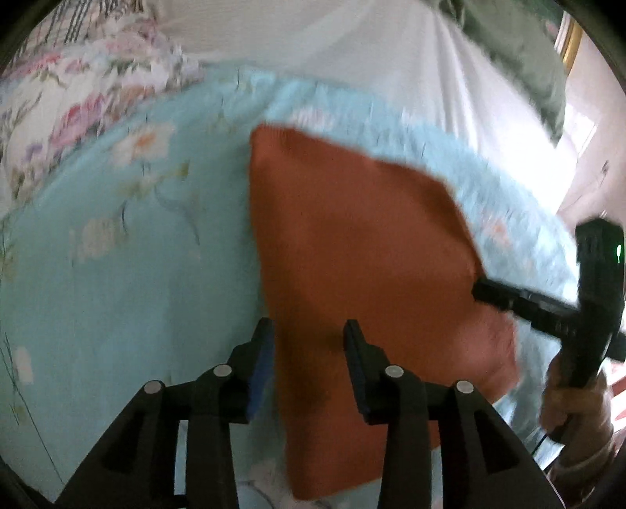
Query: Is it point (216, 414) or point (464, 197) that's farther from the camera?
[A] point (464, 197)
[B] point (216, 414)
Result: A
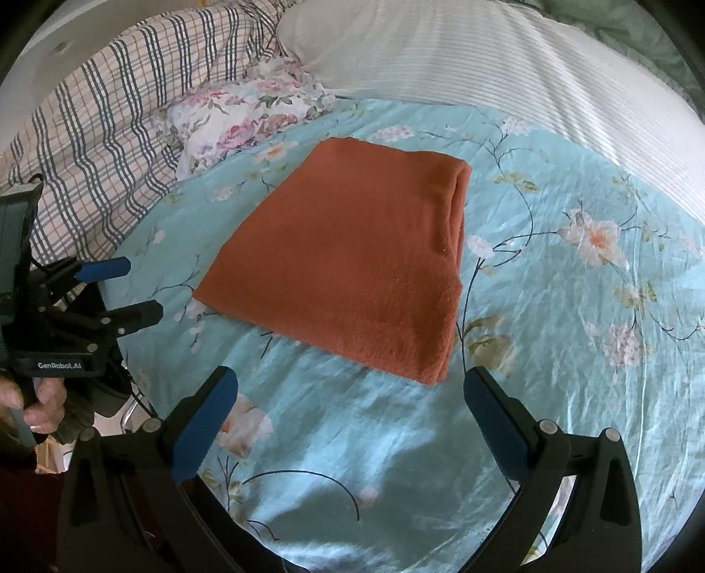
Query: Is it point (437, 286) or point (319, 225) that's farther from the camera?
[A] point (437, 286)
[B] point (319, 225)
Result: B
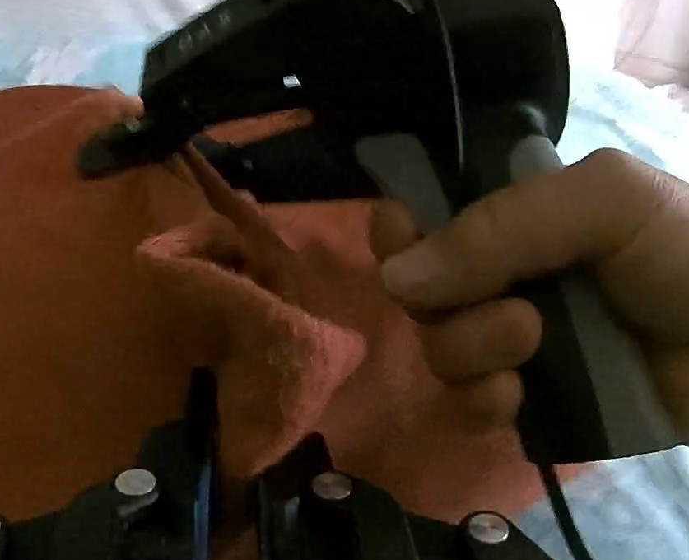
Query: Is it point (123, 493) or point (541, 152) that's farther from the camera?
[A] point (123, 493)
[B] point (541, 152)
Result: B
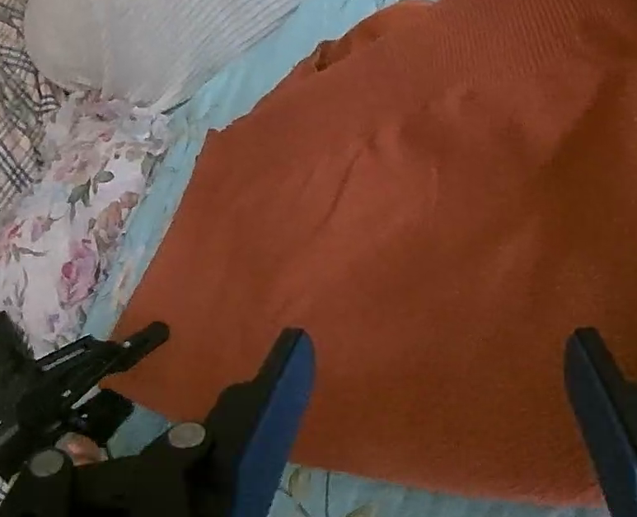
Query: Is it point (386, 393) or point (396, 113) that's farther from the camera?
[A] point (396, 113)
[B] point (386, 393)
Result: A
